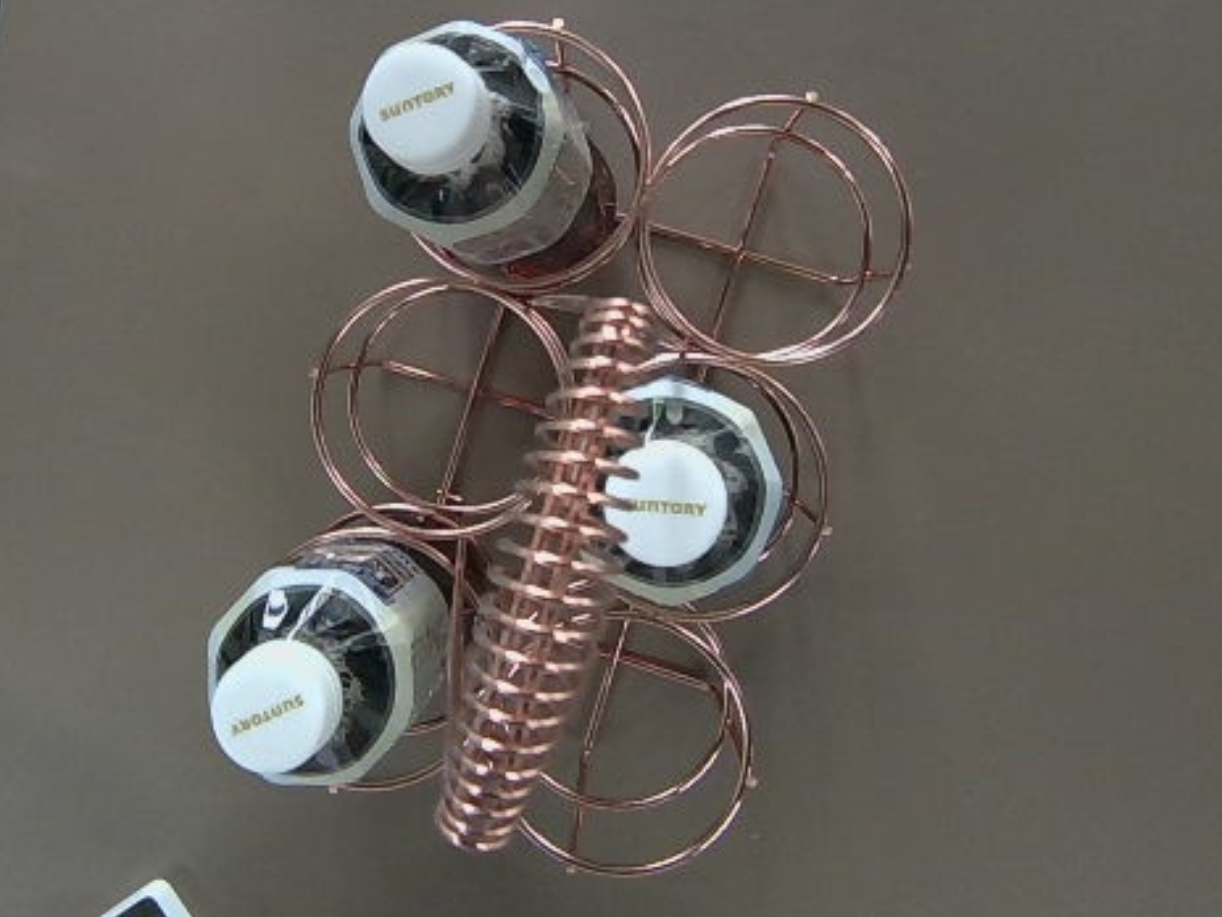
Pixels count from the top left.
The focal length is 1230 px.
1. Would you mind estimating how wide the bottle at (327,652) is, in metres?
0.061 meters
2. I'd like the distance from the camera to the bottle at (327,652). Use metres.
0.343 meters
